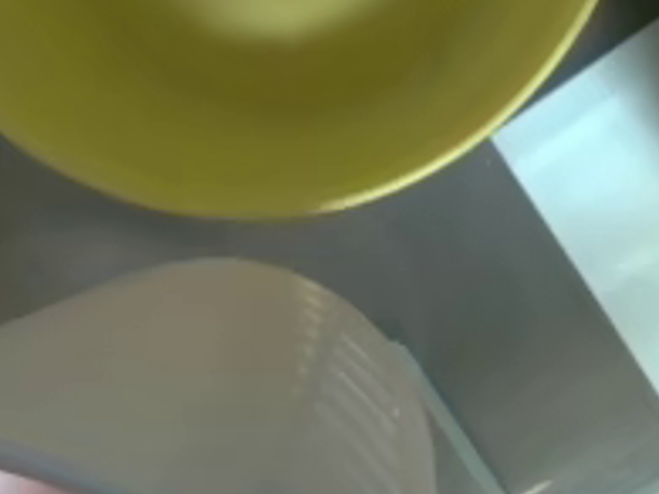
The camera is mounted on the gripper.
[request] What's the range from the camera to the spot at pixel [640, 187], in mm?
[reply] 232 mm
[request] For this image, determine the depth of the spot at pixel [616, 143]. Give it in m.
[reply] 0.232 m
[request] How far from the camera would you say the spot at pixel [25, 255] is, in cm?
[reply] 25.1 cm
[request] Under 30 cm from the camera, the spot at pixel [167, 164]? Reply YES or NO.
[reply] YES
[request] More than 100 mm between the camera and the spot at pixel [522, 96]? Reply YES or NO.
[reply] YES
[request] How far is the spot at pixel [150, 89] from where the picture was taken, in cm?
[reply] 20.5 cm
